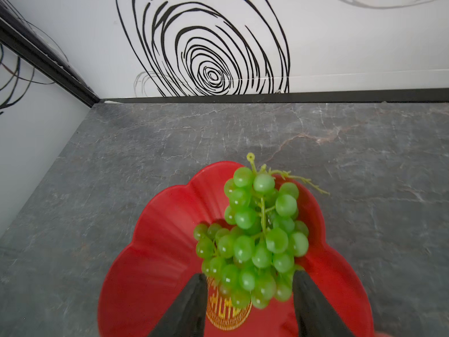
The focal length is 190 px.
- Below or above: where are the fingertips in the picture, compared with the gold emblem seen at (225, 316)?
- above
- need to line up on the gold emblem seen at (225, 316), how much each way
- left by 2.6 centimetres; down by 13.1 centimetres
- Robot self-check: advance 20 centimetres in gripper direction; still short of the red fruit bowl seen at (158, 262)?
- no
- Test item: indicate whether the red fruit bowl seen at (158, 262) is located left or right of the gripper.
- left
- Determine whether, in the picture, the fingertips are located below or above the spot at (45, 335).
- above
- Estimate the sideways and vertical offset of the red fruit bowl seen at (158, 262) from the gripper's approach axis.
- left by 11.2 centimetres; down by 11.0 centimetres
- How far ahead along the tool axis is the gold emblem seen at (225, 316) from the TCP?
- 5.6 centimetres
